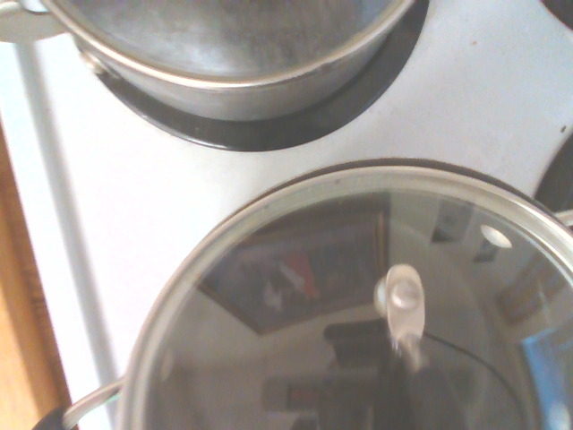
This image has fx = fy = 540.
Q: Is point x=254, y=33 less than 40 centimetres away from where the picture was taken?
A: Yes.
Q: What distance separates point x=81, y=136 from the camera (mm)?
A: About 272 millimetres from the camera.
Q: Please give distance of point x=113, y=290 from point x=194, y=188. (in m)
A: Just about 0.066 metres.
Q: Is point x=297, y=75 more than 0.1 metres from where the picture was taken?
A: Yes.
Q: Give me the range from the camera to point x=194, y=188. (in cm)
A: I'd say 27.9 centimetres.
